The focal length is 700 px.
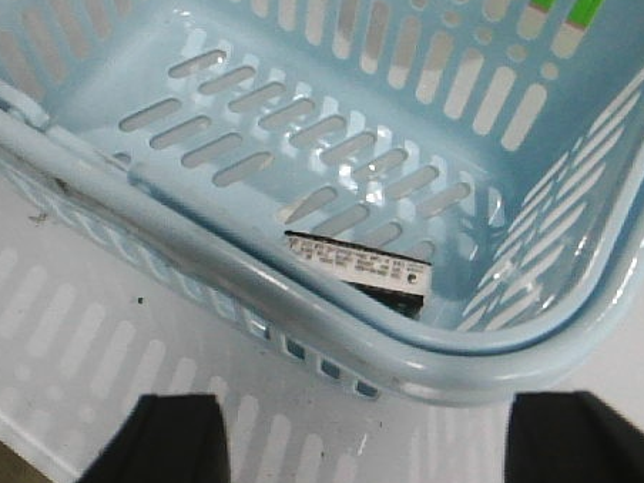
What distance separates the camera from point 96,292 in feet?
1.253

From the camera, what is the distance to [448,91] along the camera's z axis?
1.303 ft

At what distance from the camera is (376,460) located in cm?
35.4

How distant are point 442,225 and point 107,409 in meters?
0.206

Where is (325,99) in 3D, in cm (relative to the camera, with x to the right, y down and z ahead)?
(0.2, -8.9, 43.9)

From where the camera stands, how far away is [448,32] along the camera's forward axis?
1.194ft

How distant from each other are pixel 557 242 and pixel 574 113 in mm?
126

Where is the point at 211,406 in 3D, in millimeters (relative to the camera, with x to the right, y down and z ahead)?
(-16, 24, 102)

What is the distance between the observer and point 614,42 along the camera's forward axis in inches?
12.33

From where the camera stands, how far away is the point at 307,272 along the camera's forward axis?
0.634 ft

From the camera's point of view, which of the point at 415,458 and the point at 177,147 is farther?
the point at 177,147

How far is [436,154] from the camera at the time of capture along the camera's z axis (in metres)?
0.425

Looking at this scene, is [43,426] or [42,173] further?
[43,426]

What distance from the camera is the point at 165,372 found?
36.6cm

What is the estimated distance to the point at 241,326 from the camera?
14.15 inches

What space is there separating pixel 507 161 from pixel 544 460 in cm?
33.9

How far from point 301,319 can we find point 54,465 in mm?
215

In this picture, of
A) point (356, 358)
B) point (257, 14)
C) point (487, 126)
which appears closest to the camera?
point (356, 358)

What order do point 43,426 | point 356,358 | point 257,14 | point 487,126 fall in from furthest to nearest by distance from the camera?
point 257,14 > point 487,126 > point 43,426 > point 356,358

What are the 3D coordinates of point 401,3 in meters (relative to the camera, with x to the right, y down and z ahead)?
(0.041, -0.123, 0.365)

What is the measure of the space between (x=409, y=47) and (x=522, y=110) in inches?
2.77

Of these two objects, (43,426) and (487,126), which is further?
(487,126)
